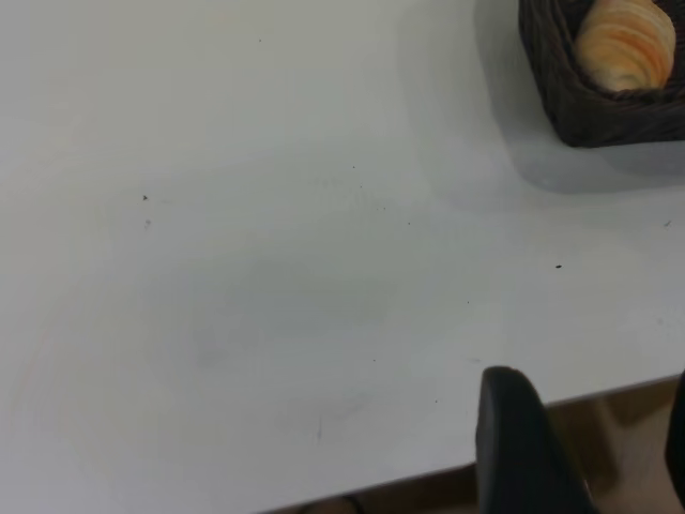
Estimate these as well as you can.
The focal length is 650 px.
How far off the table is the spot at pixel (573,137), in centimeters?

approx. 1.7 cm

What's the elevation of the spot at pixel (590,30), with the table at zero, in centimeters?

approx. 4.6 cm

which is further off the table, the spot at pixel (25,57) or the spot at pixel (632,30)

the spot at pixel (632,30)

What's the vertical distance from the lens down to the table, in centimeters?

approx. 42.7 cm

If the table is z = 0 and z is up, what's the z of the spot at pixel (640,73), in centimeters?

approx. 5.8 cm

